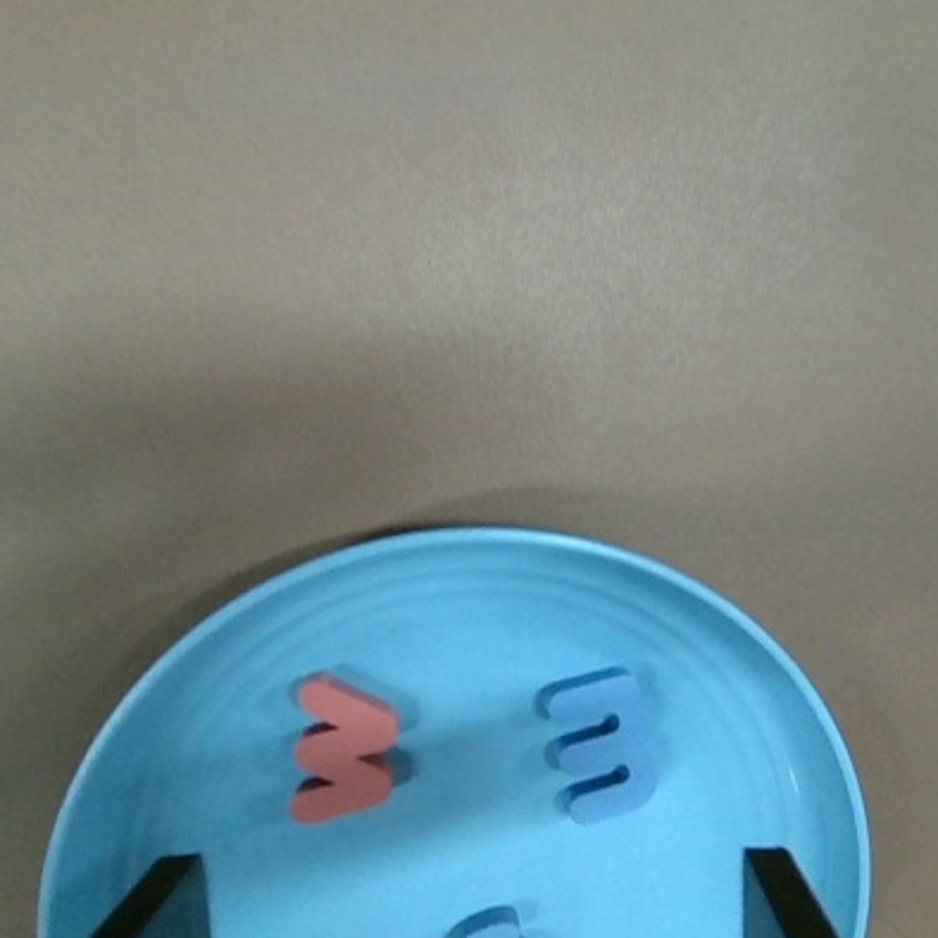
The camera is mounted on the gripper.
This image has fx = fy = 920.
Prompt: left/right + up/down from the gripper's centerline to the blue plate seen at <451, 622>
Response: Left: 10 millimeters, then up: 31 millimeters.

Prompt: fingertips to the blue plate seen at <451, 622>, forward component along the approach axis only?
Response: Around 62 millimeters.

